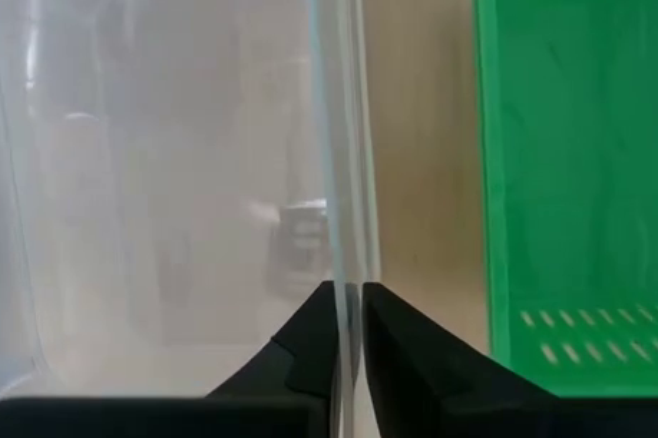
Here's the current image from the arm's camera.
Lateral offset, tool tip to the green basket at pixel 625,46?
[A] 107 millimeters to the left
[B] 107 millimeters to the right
[B] 107 millimeters to the right
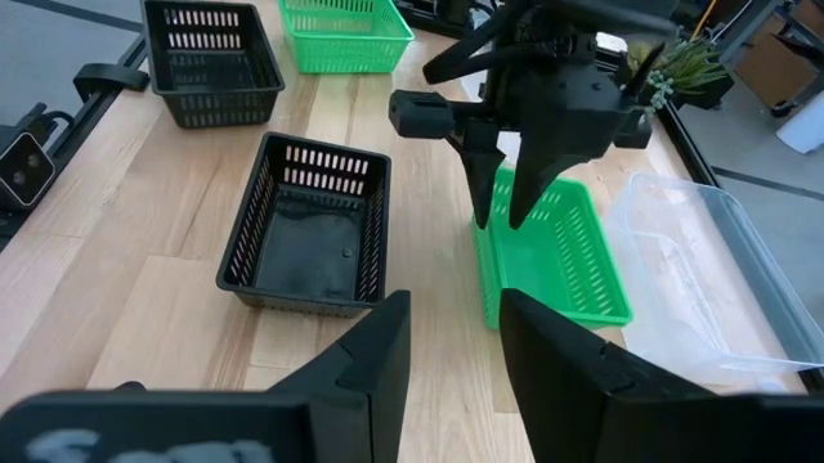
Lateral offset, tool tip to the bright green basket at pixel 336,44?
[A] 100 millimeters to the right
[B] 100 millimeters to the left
[B] 100 millimeters to the left
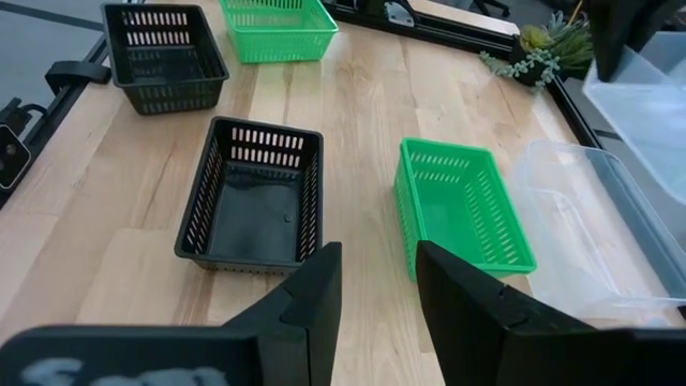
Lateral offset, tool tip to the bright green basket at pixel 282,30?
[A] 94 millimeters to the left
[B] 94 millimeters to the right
[A] 94 millimeters to the left
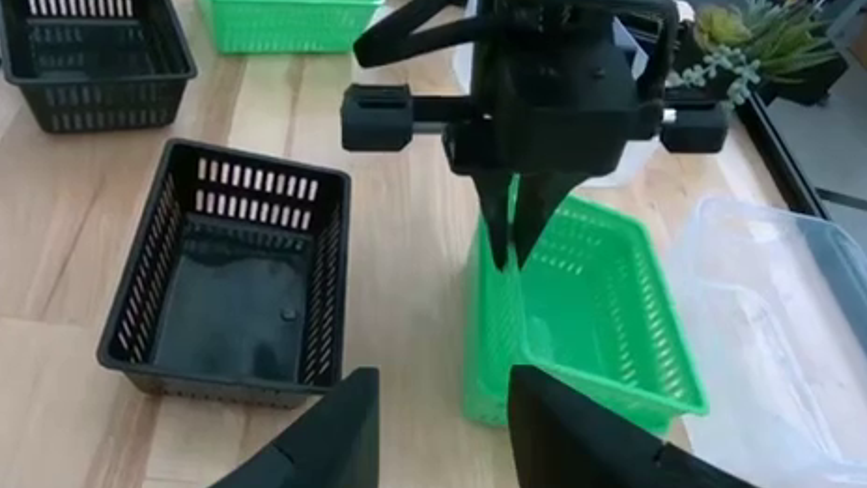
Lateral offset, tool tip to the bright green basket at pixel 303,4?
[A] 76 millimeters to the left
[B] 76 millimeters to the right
[A] 76 millimeters to the left
